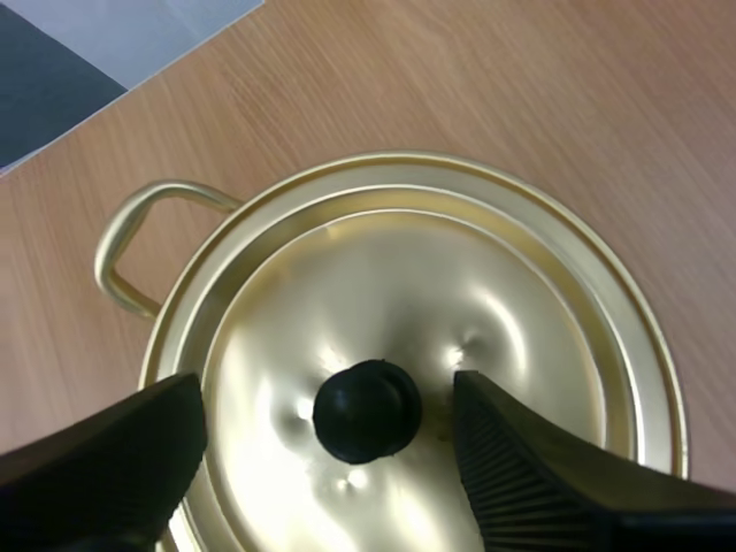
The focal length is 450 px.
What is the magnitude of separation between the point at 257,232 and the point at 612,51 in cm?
19.0

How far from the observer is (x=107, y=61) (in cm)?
31.4

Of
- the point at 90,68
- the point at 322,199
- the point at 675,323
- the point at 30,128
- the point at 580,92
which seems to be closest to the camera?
the point at 322,199

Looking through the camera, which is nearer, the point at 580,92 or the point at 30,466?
the point at 30,466

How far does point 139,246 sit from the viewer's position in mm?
259

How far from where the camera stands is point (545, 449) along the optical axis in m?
0.072

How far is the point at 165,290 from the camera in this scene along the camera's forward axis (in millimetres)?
250

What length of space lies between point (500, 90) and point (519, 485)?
200 mm

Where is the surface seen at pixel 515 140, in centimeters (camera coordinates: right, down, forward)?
(6.8, -6.5, 21.7)

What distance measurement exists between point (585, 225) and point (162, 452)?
0.130 m

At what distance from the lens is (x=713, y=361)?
18.1cm

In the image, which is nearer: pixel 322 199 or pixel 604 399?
pixel 604 399

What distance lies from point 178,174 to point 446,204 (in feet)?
0.597

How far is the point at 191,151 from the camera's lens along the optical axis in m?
0.262

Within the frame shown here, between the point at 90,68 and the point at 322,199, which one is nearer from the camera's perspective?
the point at 322,199

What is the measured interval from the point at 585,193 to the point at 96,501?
8.19 inches

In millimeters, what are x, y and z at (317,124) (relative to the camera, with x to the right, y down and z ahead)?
(-32, -82, 245)

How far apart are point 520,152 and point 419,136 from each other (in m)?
0.051

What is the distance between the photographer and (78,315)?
261 millimetres

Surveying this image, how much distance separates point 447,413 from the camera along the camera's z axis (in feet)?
0.483

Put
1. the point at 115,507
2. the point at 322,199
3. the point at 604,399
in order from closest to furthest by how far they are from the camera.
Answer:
the point at 115,507
the point at 604,399
the point at 322,199

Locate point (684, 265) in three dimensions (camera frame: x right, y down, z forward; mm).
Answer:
(132, -4, 190)

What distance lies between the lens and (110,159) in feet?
0.903
